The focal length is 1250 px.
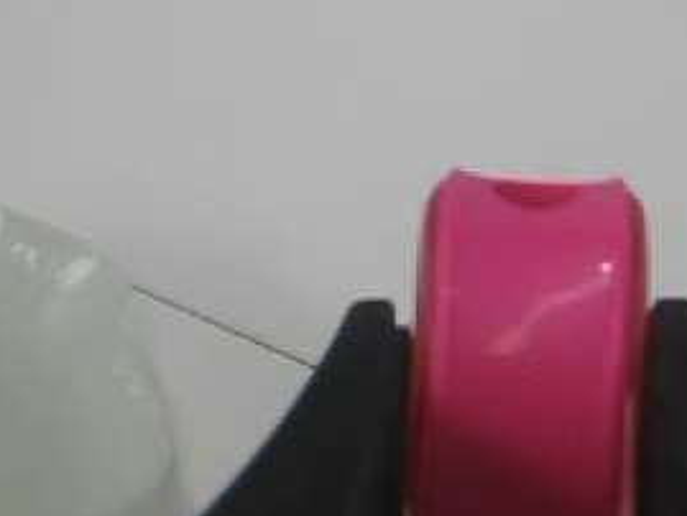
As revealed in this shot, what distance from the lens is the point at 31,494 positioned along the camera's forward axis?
0.36 meters

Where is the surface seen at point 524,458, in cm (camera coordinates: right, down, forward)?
(1.5, 1.6, 10.4)

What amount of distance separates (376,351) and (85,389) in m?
0.27

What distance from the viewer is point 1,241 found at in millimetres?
396

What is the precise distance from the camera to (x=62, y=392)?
37.0cm

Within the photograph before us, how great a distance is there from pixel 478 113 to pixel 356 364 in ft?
1.37

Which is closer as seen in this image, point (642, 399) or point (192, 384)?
point (642, 399)

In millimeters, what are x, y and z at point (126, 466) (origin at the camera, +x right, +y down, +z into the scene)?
(-53, 51, 338)

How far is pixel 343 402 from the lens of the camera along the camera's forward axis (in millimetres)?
97

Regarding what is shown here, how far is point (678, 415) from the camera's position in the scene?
0.09 m

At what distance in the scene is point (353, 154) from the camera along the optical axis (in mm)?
497

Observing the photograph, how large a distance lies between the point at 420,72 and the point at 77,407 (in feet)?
0.77

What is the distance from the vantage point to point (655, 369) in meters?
0.10

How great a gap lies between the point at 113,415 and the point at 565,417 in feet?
0.86

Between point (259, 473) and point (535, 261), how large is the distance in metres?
0.03

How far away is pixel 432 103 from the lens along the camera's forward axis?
520mm

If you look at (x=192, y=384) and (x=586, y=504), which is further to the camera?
(x=192, y=384)

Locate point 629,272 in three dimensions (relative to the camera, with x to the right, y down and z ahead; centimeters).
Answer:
(2.4, 0.1, 10.6)

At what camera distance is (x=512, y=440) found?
104mm

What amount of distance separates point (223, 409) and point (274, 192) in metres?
0.11
